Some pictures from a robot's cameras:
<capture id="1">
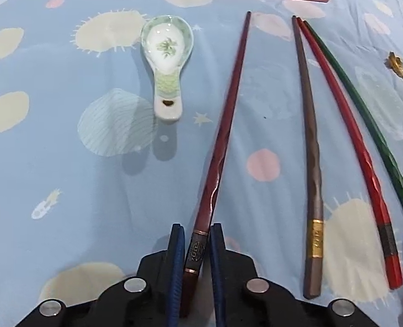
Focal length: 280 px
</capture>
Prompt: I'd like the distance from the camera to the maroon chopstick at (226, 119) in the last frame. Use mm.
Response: around 160 millimetres

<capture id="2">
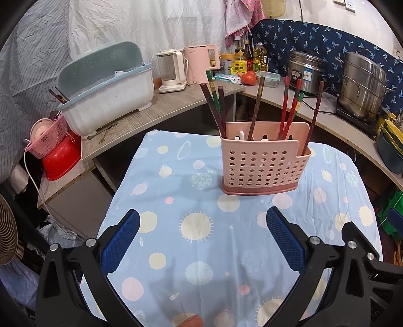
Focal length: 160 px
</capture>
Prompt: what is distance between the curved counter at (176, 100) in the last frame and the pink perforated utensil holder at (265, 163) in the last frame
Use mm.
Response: around 504 millimetres

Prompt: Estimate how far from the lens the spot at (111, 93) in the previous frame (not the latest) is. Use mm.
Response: around 165 millimetres

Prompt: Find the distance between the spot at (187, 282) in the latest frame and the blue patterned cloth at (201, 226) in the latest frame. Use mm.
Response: around 117 millimetres

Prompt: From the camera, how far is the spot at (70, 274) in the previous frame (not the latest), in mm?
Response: around 110 millimetres

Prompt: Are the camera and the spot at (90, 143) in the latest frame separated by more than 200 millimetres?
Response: yep

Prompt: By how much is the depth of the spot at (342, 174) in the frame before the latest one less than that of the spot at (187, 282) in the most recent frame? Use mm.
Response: 55 millimetres

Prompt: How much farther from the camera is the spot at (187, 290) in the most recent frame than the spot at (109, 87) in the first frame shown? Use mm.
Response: 29 millimetres

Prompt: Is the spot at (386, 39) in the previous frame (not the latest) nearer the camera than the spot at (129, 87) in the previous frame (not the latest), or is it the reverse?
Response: the spot at (129, 87) in the previous frame (not the latest)

